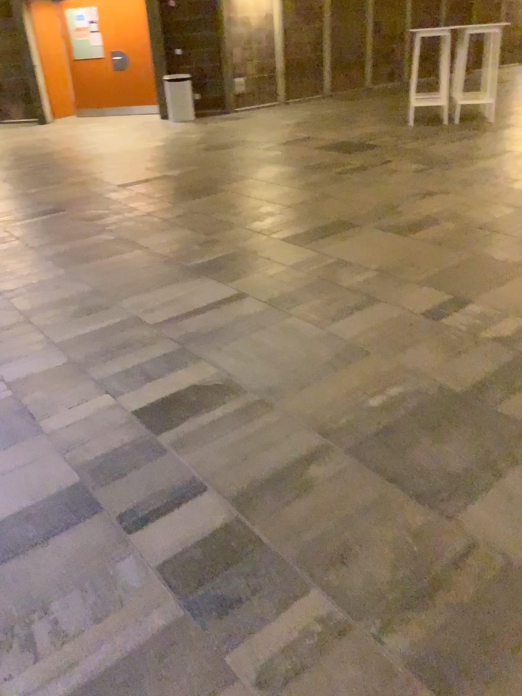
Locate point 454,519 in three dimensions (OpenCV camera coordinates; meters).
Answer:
(0.59, 0.54, 1.73)

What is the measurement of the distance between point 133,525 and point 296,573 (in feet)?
1.75

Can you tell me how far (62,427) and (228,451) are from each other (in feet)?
2.26

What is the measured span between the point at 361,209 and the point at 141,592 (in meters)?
3.79

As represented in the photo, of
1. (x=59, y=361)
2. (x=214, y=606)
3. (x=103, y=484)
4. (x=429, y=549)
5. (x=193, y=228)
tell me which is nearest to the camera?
(x=214, y=606)

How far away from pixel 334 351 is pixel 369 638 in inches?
56.8

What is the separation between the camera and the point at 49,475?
2006mm

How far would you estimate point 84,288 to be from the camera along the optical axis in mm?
3559

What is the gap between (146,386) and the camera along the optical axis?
2492 mm

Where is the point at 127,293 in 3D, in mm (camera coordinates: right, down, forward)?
(-789, -280, 3436)

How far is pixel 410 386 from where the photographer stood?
2373 mm

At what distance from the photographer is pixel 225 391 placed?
7.95 ft

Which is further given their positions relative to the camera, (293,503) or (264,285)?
(264,285)

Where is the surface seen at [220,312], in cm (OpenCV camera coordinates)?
(-21, -15, 312)

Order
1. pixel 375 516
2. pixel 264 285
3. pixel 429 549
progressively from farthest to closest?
pixel 264 285 → pixel 375 516 → pixel 429 549

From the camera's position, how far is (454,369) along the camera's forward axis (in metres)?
2.47

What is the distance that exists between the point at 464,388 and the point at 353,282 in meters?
1.18

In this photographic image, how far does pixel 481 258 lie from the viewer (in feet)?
11.9

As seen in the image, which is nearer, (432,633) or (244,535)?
(432,633)

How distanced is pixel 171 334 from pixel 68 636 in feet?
5.46

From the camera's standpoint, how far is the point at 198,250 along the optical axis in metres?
4.05

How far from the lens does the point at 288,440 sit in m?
2.11

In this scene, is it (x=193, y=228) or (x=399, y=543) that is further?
(x=193, y=228)
